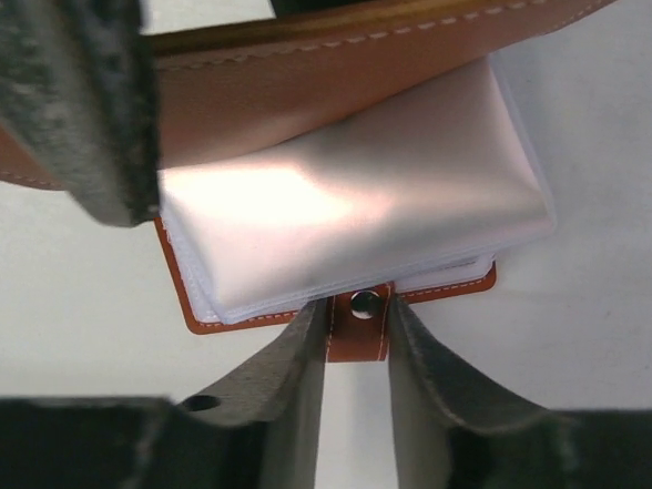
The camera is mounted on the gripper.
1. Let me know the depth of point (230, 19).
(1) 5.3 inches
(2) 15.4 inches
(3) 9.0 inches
1
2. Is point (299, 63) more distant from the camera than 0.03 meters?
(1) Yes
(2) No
1
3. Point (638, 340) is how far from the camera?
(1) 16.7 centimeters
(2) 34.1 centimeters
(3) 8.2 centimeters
1
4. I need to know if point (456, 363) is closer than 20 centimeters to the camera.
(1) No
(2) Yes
2
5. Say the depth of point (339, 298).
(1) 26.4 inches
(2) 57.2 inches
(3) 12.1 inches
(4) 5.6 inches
4
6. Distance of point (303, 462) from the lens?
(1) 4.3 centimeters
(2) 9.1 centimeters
2
